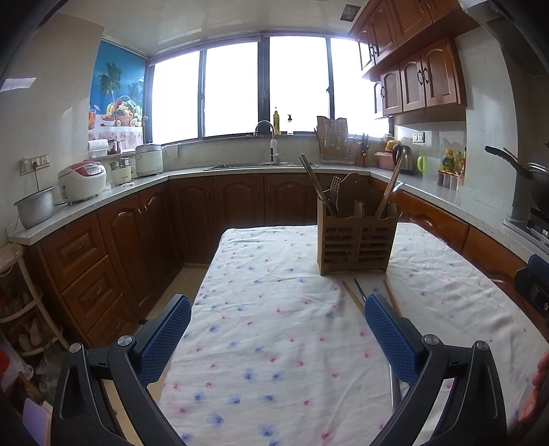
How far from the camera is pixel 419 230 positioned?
57.5 cm

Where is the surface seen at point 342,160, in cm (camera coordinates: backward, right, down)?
(-162.6, 54.0, -61.9)

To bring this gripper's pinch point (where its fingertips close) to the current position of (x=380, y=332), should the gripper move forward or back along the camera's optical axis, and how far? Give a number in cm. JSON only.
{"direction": "back", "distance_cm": 4.3}

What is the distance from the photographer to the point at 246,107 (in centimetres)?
180.2

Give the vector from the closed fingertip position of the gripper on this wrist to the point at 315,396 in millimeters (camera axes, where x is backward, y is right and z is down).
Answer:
(-43, 40, 136)

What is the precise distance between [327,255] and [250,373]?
0.804 ft

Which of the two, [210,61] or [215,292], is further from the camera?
[210,61]

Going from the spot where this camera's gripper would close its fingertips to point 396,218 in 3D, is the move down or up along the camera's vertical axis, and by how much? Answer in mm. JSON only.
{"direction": "up", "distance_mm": 64}

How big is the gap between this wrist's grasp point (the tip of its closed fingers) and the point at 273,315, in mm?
186

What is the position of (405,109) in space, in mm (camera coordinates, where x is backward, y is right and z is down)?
(-1080, 882, -867)

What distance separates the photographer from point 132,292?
96.7 centimetres

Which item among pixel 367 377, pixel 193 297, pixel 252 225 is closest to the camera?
pixel 367 377

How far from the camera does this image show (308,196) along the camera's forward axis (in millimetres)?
1379

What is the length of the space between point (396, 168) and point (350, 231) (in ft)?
0.59

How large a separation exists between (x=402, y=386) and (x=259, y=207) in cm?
133.5

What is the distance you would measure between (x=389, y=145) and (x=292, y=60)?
49.94 inches

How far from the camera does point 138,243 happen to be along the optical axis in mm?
1046

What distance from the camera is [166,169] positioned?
184.8cm

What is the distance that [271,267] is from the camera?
420 millimetres

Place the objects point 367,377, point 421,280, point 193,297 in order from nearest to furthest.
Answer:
point 367,377
point 421,280
point 193,297

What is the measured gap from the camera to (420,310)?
0.27m

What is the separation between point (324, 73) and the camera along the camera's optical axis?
1.61m

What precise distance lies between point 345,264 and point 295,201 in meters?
1.05

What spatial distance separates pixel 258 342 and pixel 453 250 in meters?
0.55

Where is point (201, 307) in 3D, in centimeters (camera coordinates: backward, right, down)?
(-30.9, -12.2, 11.7)

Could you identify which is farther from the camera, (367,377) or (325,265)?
(325,265)

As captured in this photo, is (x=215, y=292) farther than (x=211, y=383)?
Yes
